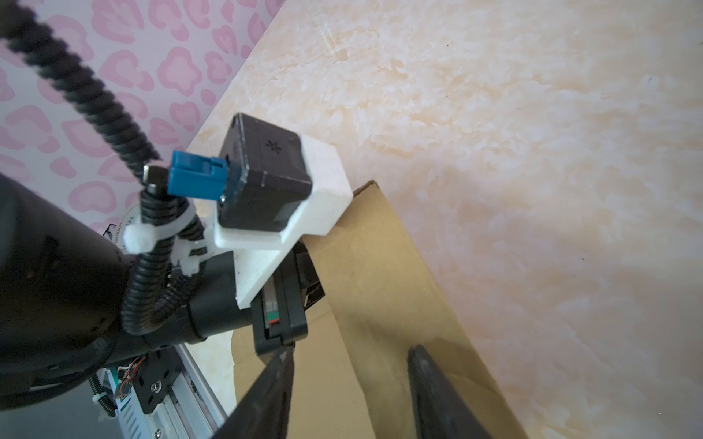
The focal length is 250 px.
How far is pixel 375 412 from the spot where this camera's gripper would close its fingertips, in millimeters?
28

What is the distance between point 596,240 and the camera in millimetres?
200

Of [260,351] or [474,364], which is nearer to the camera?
[474,364]

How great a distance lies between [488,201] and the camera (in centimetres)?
24.4

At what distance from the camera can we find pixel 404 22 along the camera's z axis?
37.9 cm

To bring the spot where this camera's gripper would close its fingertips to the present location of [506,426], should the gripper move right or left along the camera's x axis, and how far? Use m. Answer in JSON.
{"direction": "right", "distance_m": 0.054}

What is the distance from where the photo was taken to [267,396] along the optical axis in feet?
0.226

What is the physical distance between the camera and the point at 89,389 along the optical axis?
390mm

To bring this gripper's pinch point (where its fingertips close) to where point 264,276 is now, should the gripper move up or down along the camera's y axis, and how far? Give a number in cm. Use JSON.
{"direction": "up", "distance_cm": 2.5}

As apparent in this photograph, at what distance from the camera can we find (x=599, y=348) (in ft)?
0.588

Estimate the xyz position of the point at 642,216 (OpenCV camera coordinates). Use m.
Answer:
(0.231, -0.003, 0.194)

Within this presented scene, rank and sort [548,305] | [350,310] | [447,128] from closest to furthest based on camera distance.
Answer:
[350,310], [548,305], [447,128]

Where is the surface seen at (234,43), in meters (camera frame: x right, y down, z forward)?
(-0.280, -0.405, 0.598)

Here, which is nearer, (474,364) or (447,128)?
(474,364)

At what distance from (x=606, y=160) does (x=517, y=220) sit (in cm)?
8.7

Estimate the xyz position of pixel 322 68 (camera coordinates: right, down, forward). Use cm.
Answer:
(-4.7, -24.7, 42.7)

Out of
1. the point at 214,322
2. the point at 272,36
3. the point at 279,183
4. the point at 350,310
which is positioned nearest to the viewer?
the point at 279,183

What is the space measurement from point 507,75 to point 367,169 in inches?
7.38

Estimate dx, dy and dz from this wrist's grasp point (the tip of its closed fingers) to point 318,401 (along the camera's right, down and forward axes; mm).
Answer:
(-30, 117, 148)

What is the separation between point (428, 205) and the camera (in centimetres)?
26.8

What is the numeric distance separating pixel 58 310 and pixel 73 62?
0.254 ft

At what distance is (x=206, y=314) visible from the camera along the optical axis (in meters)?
0.139

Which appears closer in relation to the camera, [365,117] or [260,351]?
[260,351]

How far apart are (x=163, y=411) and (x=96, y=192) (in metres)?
0.453

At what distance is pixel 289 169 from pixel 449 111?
0.898 feet

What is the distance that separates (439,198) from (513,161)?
0.255 feet

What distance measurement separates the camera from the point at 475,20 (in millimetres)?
325
